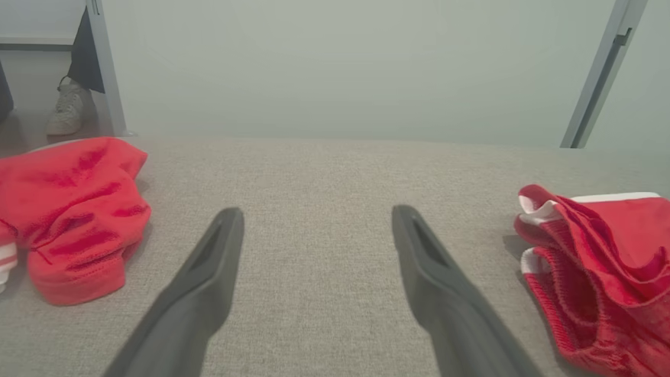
From the camera's point of view, is the surface at x=249, y=71 more than 1.7 meters away?
no

How far is the surface at x=571, y=60 from me, looking through this camera in metres? Roughly is fine.
0.75 meters

For the surface at x=661, y=58 and the surface at x=61, y=333, which is farther from the camera?
the surface at x=661, y=58

What's the range from the camera to the surface at x=144, y=92 in metres? Roughly is fine.
0.73 meters

Let me know the depth of the surface at x=483, y=82. Use metres. Roughly is fine.
0.76 meters

What is the true 3D distance from the surface at x=61, y=333 to the surface at x=571, y=60 in metres? Roughly is fine.
0.89 meters

Determine whether the surface at x=376, y=45 is positioned at a distance of less than 1.1 meters from the camera.
yes

Could you tell me how far apart the surface at x=483, y=82 and the surface at x=249, y=71 really are in metres? Roughly is fine.
0.46 meters

